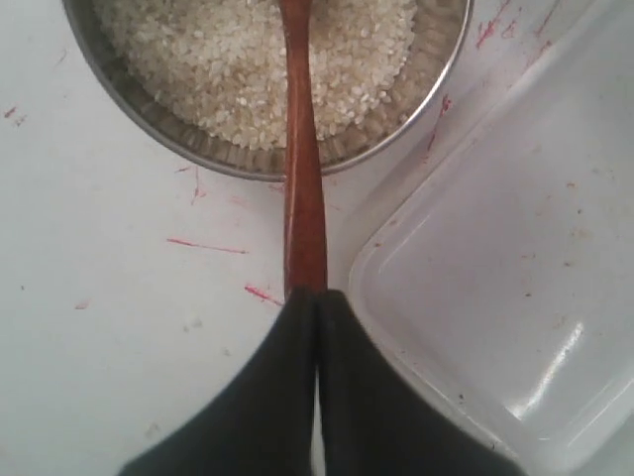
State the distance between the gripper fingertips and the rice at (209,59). around 0.122 meters
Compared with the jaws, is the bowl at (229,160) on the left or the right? left
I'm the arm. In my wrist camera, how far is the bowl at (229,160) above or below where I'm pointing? 0.029 meters up
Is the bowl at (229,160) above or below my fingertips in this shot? above
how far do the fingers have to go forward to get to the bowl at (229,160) around 0.073 meters
